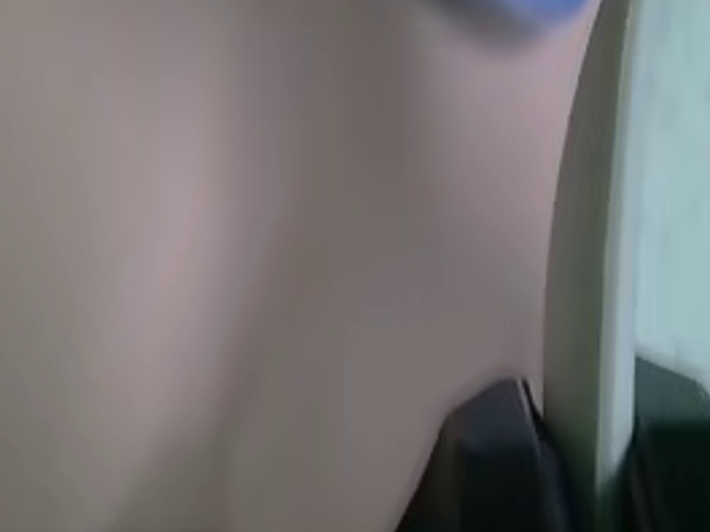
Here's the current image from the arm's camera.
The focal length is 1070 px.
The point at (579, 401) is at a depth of 7.6 centimeters.
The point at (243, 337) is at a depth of 23.4 centimeters.
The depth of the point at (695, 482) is 6.8 centimeters.
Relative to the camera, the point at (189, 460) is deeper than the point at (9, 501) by 3.5 centimeters.
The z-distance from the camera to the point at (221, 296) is 23.2 centimeters.
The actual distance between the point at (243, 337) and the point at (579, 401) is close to 16.3 centimeters.
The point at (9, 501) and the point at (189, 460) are 4.3 centimeters apart.
